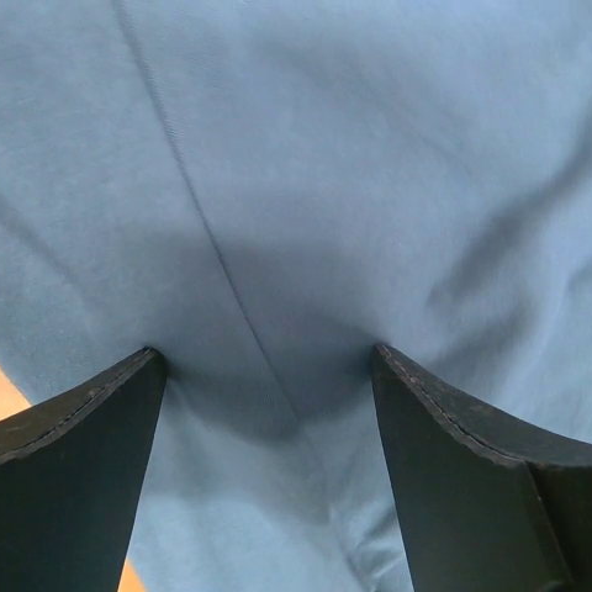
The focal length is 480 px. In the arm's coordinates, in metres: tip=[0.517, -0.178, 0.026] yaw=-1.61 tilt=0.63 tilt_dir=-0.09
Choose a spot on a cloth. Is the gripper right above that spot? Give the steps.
Cloth: at (259, 190)
Going straight down, the gripper lands at: (266, 354)
Gap right in the image ≈ -0.001 m
Gap up in the image ≈ 0.050 m
Image right, in the arm's axes = (cos(yaw), sin(yaw)) = (cos(-1.61), sin(-1.61)) = (-0.039, -0.999)
Image up, in the arm's axes = (-sin(yaw), cos(yaw)) = (0.999, -0.039)
Move = gap right × image right + gap up × image up = -0.001 × (-0.039, -0.999) + 0.050 × (0.999, -0.039) = (0.050, -0.001) m
Goal = tip + move = (0.517, -0.178) + (0.050, -0.001) = (0.567, -0.179) m
Length of the move = √(0.050² + (-0.001)²) = 0.050 m
Lined up (within 0.02 m)? 0.050 ≥ 0.02, so no
